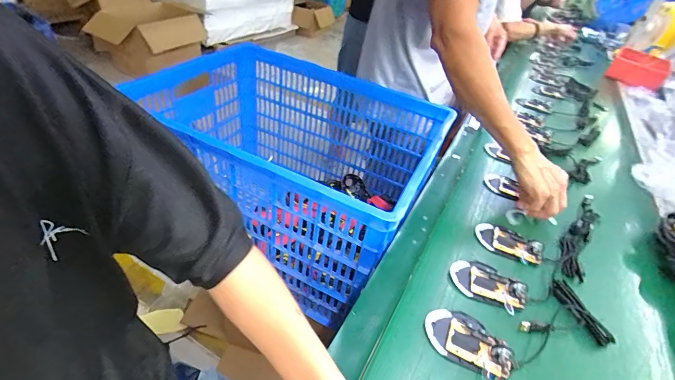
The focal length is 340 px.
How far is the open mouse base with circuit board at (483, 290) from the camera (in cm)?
51.2
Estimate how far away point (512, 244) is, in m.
0.572
